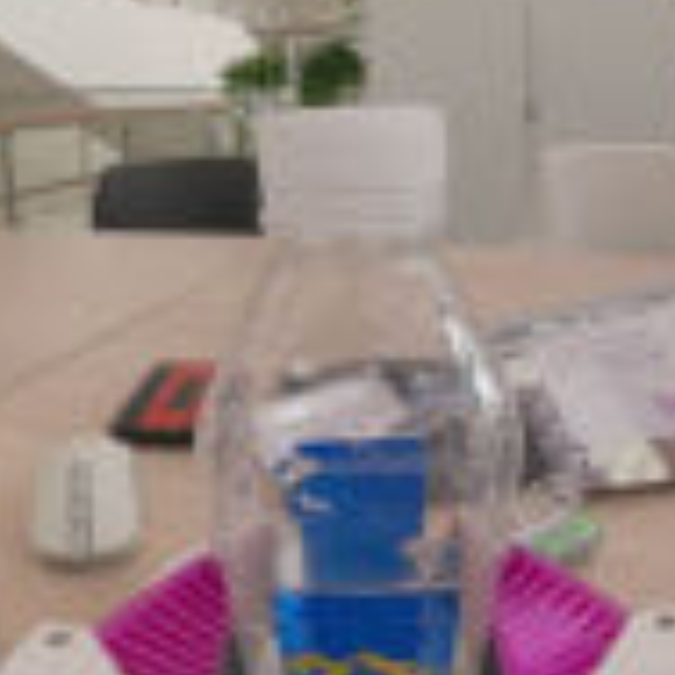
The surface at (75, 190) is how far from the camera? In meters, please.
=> Somewhere near 3.819 m.
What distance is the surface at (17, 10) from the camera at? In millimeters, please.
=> About 2645 mm.
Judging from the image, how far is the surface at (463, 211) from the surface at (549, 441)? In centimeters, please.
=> My estimate is 267.9 cm.
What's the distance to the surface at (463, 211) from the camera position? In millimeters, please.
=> The surface at (463, 211) sits about 2924 mm away.
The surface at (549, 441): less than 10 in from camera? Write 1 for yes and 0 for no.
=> 0
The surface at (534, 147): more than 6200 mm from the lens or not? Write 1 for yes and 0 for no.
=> 0
